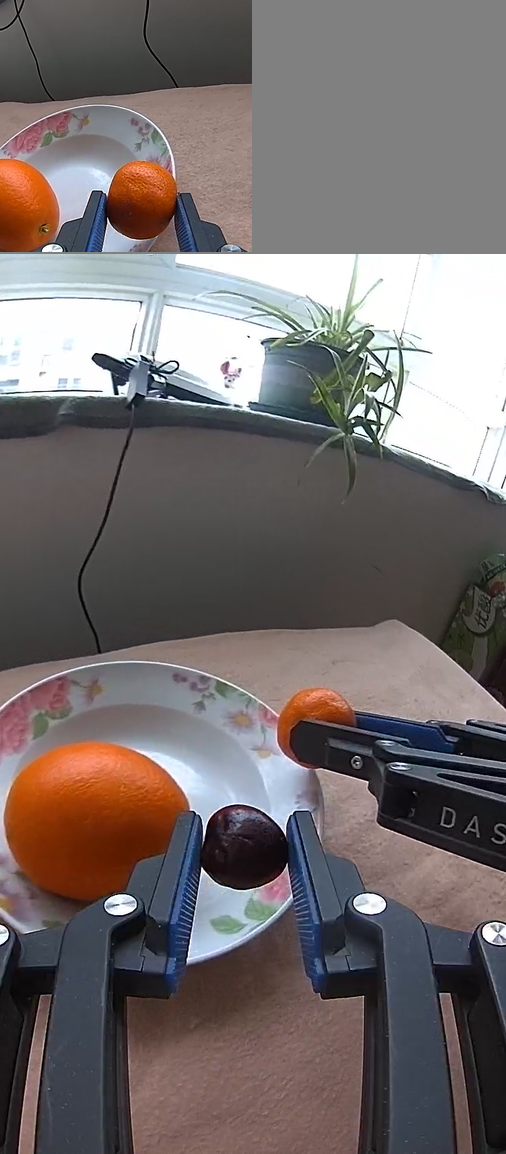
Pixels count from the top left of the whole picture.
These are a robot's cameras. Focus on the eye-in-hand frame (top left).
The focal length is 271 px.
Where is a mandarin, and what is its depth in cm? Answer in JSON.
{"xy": [141, 199], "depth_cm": 11.1}
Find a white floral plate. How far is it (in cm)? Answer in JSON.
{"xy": [93, 117], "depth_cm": 24.4}
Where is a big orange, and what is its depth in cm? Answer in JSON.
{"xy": [11, 203], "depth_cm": 14.9}
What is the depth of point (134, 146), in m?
0.213
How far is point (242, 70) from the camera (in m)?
0.397
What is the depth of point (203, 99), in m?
0.268
